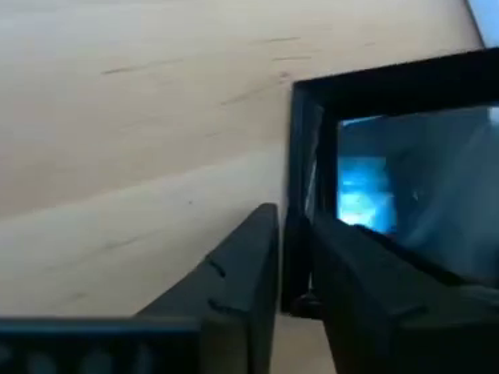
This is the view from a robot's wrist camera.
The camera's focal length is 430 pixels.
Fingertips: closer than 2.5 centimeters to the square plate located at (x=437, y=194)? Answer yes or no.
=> no
